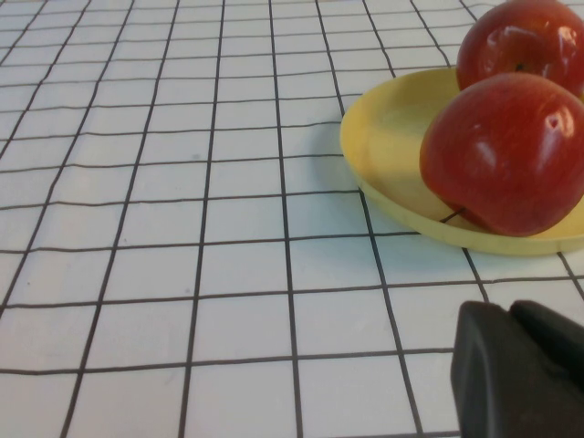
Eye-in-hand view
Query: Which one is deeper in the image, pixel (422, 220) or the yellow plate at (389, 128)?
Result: the yellow plate at (389, 128)
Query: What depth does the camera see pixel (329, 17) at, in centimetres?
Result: 52 centimetres
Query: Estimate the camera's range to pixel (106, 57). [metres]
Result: 0.47 metres
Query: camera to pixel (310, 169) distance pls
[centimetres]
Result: 35 centimetres
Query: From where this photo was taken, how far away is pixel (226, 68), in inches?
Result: 18 inches
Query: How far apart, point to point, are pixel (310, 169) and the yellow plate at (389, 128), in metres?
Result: 0.07 metres
